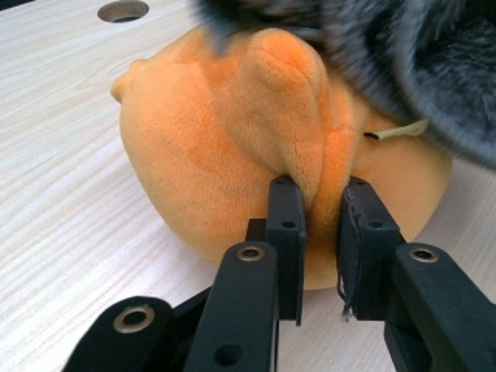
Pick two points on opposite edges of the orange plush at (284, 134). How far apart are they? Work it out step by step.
Actual span: about 7.6 cm
Edge pixels: (194, 247), (335, 72)
Span in pixels = sqrt((335 - 194)^2 + (247 - 72)^2) = 225 px
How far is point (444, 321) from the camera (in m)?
0.052
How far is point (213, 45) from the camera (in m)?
0.109
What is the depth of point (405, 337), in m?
0.070
